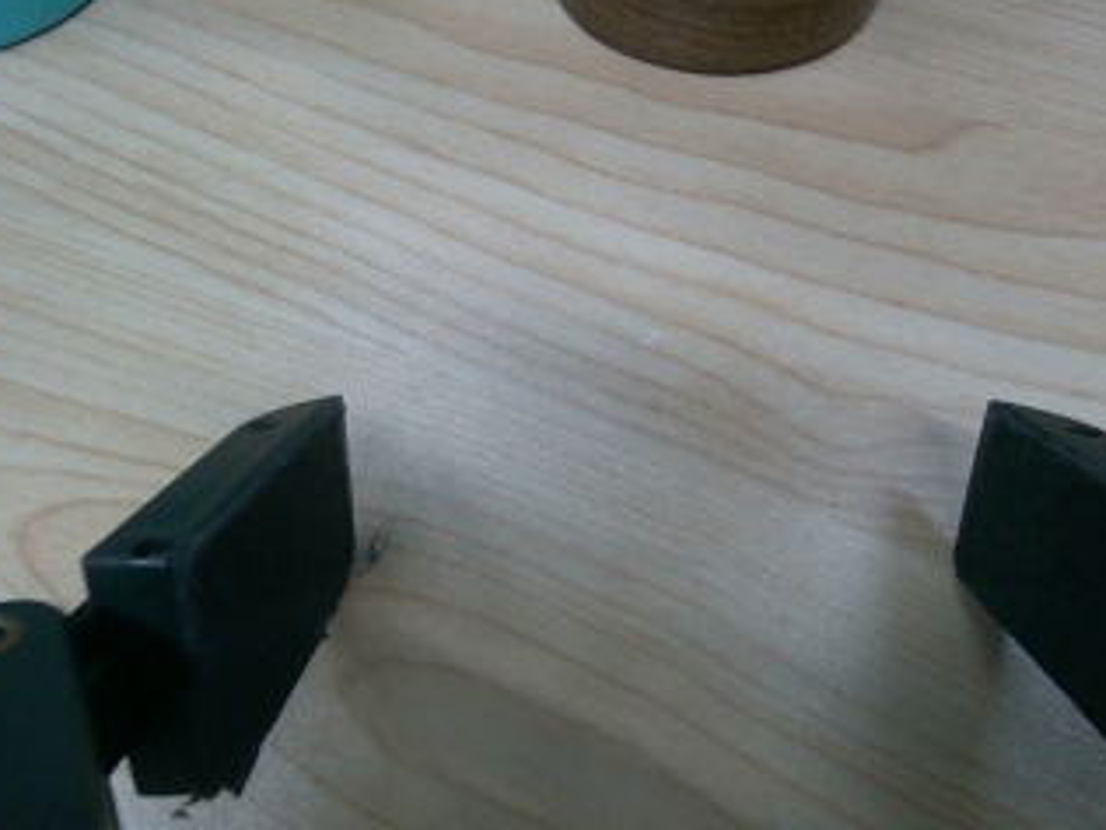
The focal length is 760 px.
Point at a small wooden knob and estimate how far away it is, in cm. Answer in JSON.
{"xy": [719, 33], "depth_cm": 13.6}
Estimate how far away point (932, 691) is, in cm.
9.2
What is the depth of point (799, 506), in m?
0.104
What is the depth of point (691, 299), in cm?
12.0
